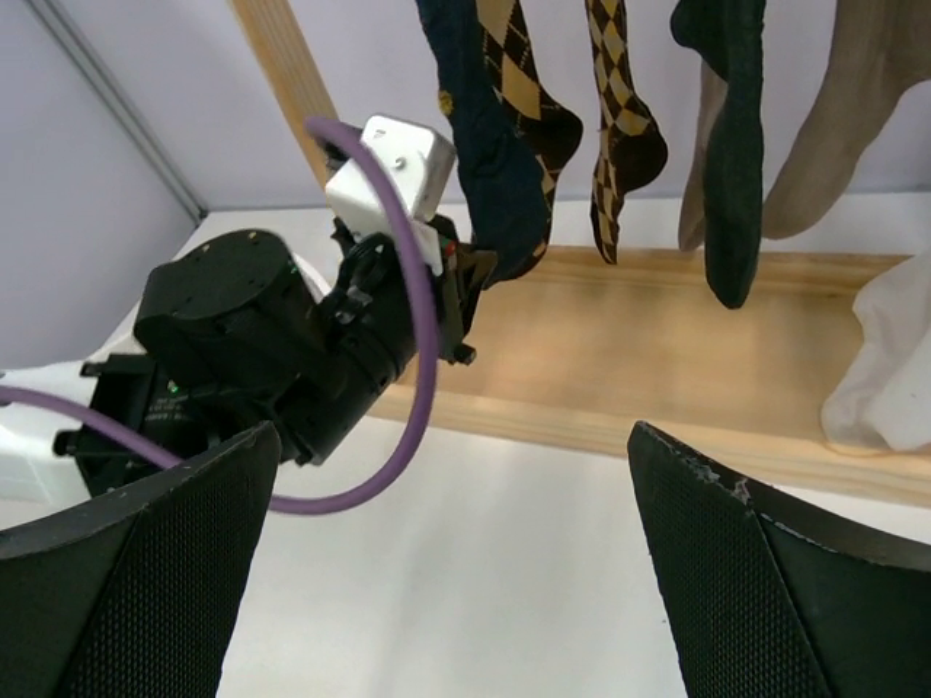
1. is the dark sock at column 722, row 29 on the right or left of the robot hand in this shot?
right
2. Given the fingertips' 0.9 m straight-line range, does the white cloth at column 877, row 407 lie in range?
yes
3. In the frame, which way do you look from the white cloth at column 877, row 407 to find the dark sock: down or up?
up
